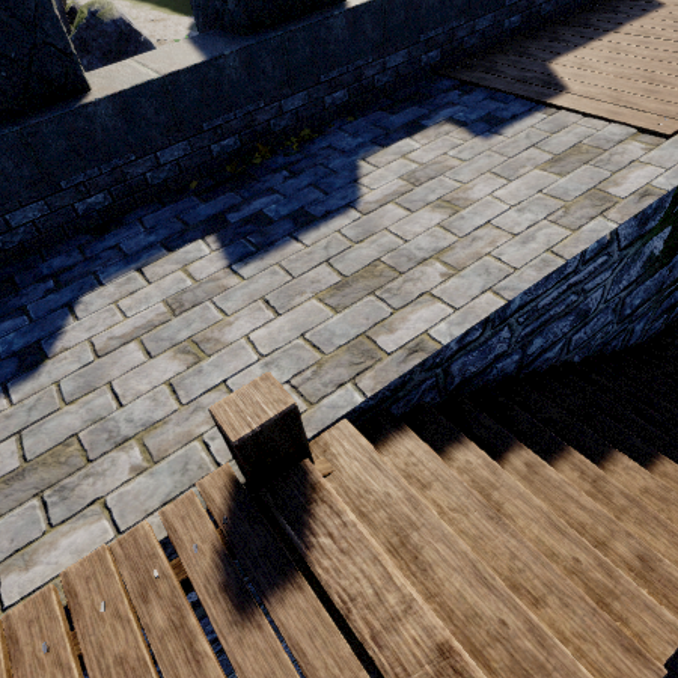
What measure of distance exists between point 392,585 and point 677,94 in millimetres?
5731

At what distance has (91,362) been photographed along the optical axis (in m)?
3.47

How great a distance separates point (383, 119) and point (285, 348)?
11.9 ft

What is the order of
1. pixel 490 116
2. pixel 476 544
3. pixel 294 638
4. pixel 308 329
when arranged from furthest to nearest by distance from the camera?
pixel 490 116 > pixel 308 329 > pixel 476 544 > pixel 294 638

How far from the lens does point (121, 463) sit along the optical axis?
283 centimetres

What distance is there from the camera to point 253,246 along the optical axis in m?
4.23

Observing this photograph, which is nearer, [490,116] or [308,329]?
[308,329]

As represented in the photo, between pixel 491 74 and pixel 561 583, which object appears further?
pixel 491 74

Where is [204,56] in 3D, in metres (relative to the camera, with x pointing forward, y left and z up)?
(4.70, 1.33, 2.76)

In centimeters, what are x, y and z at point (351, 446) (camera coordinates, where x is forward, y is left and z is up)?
(275, -6, -62)

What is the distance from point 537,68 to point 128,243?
5257mm

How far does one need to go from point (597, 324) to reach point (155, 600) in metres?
4.52

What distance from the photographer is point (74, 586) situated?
2186 mm

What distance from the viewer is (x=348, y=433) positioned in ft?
9.23

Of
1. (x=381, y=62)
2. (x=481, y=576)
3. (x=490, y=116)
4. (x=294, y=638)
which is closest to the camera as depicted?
(x=294, y=638)

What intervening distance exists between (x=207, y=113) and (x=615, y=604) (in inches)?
203

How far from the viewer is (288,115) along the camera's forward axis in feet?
18.0

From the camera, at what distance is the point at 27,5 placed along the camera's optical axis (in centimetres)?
384

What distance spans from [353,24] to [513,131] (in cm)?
212

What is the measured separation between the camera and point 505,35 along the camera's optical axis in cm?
686

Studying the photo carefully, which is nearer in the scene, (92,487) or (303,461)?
(303,461)

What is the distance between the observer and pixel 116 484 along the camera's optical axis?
274 cm

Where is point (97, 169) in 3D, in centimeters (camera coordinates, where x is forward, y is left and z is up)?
(454, 233, 162)
